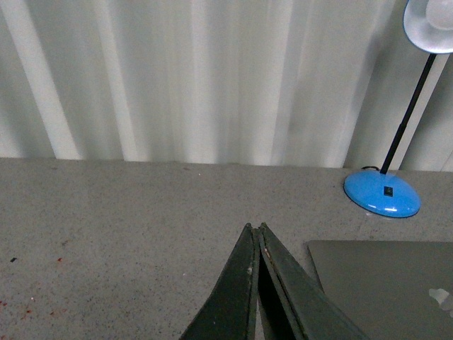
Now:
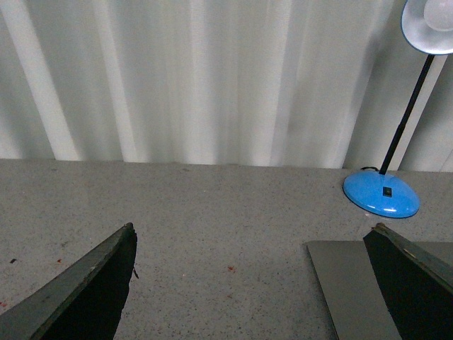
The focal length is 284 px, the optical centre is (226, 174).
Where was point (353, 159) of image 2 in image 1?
[354, 159]
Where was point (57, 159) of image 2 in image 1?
[58, 157]
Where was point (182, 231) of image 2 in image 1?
[182, 231]
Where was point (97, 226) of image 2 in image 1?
[97, 225]
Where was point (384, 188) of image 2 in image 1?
[385, 187]
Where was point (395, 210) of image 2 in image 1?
[396, 209]
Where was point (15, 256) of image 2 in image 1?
[16, 255]
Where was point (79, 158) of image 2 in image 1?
[79, 157]
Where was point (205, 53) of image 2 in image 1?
[206, 52]
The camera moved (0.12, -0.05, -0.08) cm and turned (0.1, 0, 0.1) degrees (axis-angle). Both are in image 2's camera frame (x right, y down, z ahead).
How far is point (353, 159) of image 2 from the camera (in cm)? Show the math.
Same point in image 1: (354, 159)
Lens distortion: small
With the camera's turn undone = (354, 159) rotated by (-0.1, 0, -0.1) degrees = (354, 159)
Disparity in x = 354 - 353 = 1 px, too small to triangulate
Depth by eye ≈ 65.3 cm
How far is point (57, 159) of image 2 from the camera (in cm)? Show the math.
Same point in image 1: (58, 157)
Lens distortion: small
With the camera's turn undone = (58, 157) rotated by (-0.1, 0, -0.1) degrees = (58, 158)
Disparity in x = 58 - 57 = 1 px, too small to triangulate
Depth by eye ≈ 62.5 cm
